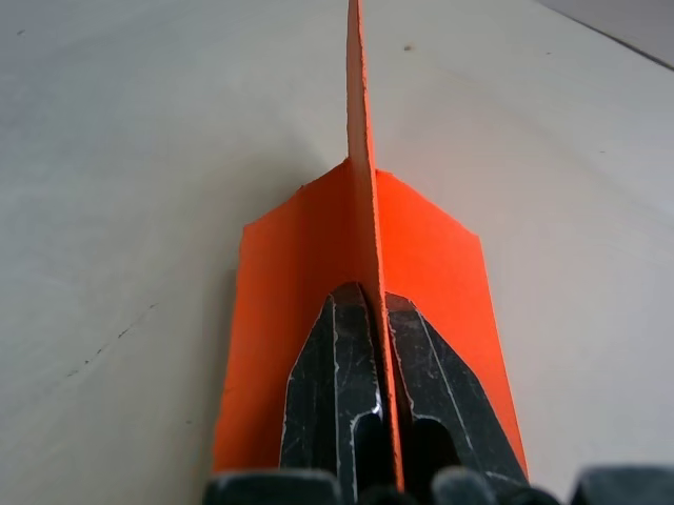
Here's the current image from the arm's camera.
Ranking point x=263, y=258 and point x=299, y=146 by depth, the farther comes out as point x=299, y=146.
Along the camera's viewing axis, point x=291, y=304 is 10.2 centimetres out.
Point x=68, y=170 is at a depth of 14.4 centimetres.
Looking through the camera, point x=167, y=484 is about 9.1 centimetres away.
